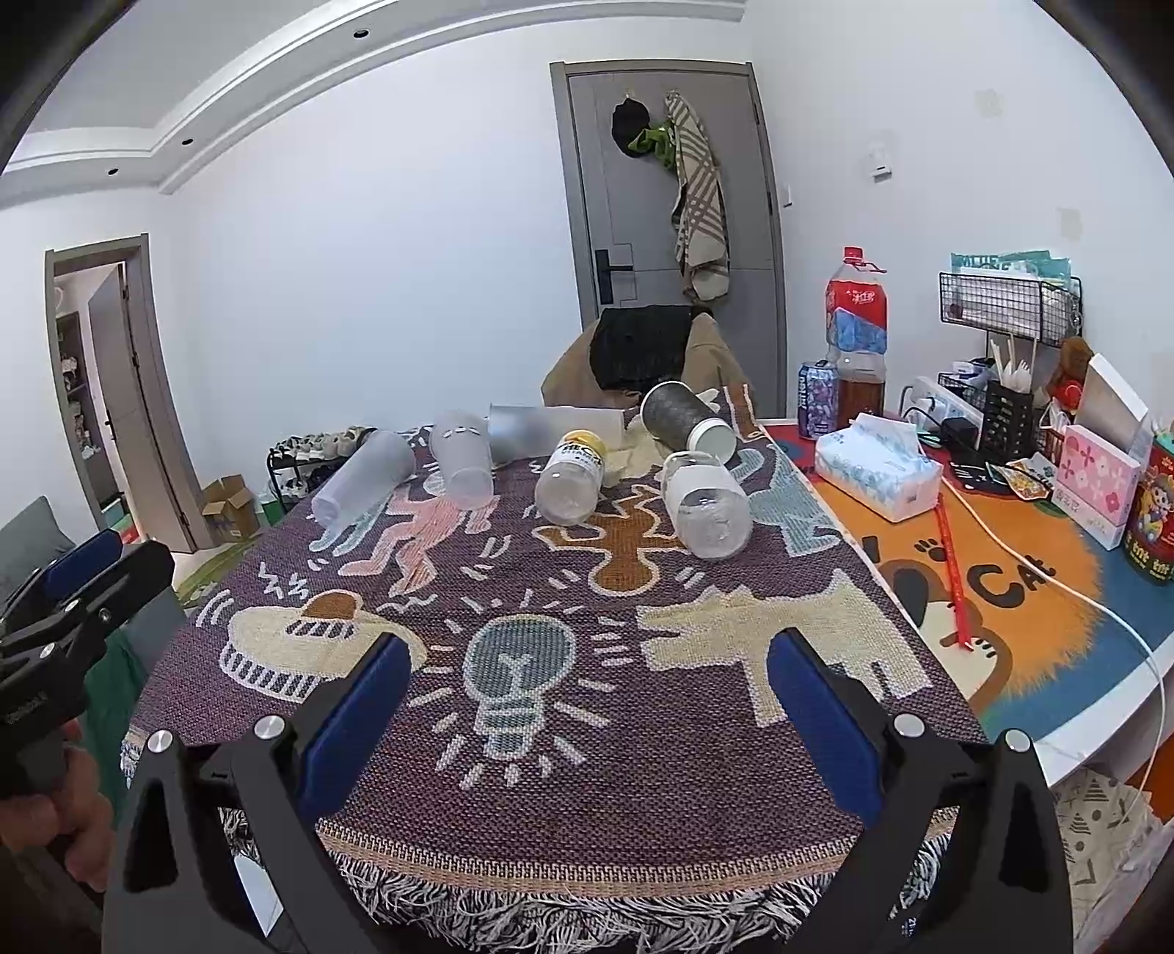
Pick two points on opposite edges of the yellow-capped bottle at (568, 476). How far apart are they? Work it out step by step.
Physical span ≈ 6.1 cm
Endpoints: (545, 467), (601, 489)
Span in pixels = √((601 - 545)² + (489 - 467)²) = 60 px
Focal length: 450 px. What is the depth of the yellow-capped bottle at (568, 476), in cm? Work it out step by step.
Distance from the camera = focal length × physical span / span in pixels = 450 × 6.1 / 60 = 45.8 cm
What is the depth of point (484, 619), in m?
0.343
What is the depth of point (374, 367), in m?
1.918
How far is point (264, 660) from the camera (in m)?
0.304
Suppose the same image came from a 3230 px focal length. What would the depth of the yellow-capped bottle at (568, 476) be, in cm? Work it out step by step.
Distance from the camera = focal length × physical span / span in pixels = 3230 × 6.1 / 60 = 328.4 cm
